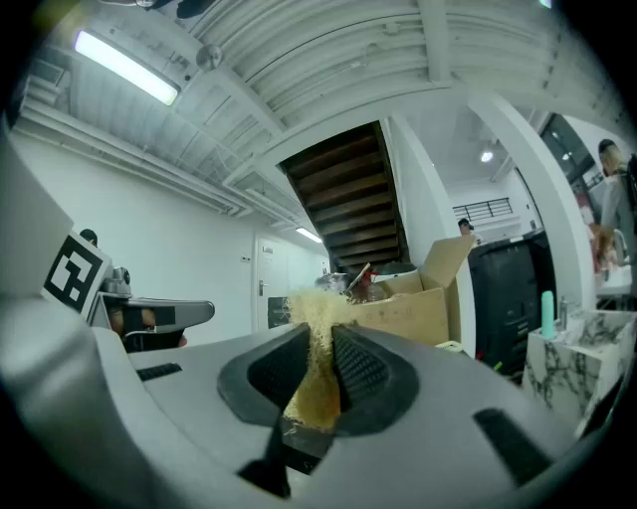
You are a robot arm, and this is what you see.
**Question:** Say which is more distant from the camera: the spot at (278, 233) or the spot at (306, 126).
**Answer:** spot at (278, 233)

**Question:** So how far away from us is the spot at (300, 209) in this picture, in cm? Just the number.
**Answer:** 299

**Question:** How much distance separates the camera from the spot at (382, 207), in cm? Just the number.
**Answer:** 201

